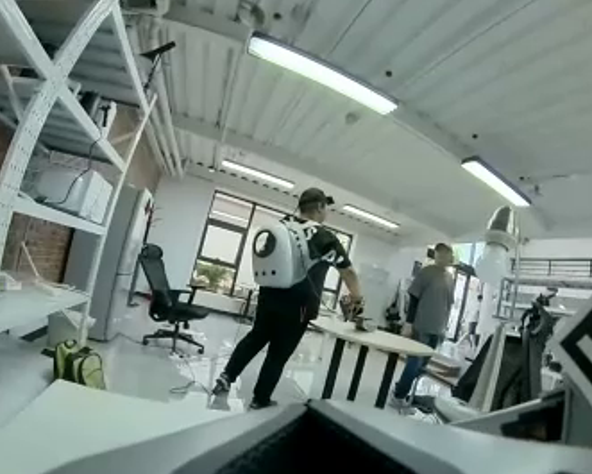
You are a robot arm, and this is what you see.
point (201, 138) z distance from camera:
4.00 m
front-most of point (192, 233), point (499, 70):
point (499, 70)
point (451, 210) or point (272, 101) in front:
point (272, 101)
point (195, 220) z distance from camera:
4.82 m
